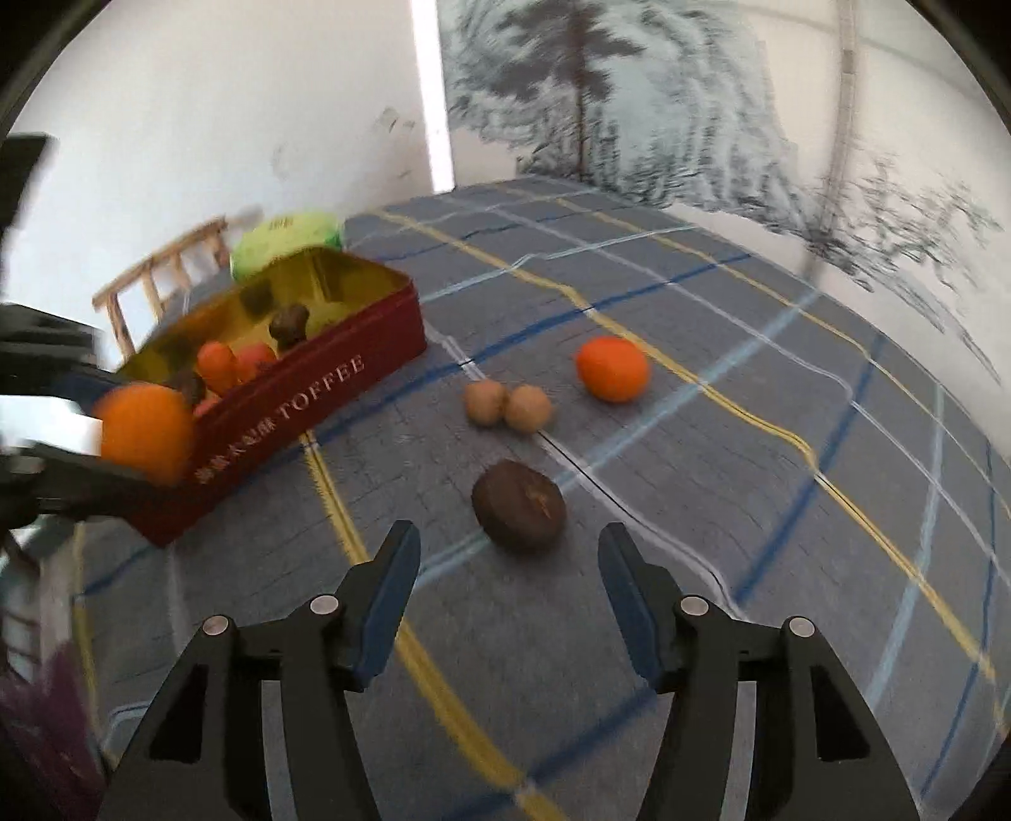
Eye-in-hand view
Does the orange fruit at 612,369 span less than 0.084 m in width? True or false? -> True.
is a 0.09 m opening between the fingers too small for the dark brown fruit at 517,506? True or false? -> False.
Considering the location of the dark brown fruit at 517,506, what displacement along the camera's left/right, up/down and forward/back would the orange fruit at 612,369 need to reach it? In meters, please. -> left by 0.052, then down by 0.061, then back by 0.052
